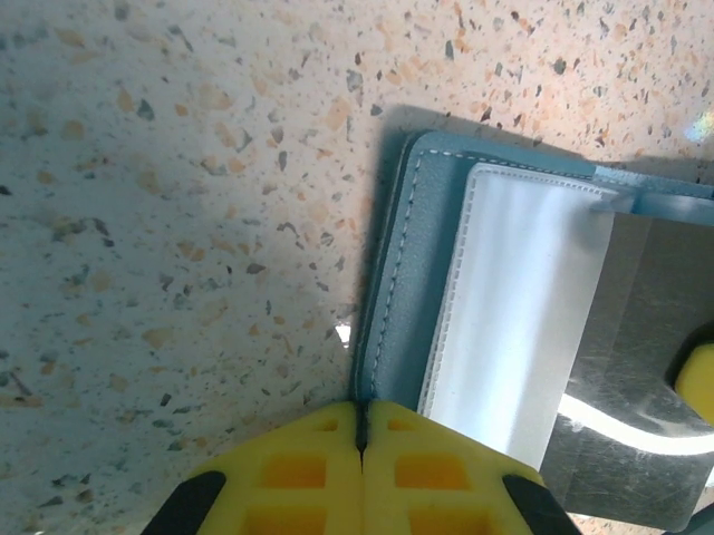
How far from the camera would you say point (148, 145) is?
6.1cm

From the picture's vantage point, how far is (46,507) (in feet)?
0.225

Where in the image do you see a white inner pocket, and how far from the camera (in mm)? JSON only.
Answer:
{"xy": [513, 311], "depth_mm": 97}

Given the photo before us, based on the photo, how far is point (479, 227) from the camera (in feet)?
0.286

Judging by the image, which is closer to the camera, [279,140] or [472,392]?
[279,140]

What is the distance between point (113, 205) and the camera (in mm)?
61

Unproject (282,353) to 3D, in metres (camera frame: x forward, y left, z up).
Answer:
(0.081, 0.014, -0.016)

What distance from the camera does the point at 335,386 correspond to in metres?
0.089

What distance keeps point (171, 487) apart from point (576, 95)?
11.8 cm

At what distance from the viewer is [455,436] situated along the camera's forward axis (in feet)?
0.239

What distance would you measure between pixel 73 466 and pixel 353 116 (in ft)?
0.241

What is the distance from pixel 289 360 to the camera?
0.270 ft

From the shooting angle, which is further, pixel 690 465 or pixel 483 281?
pixel 690 465

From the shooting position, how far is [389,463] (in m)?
0.065

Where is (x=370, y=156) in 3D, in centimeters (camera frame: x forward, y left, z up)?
(7.8, -0.3, 2.0)

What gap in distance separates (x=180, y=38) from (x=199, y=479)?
6.1 cm

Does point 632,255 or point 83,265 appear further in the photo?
point 632,255
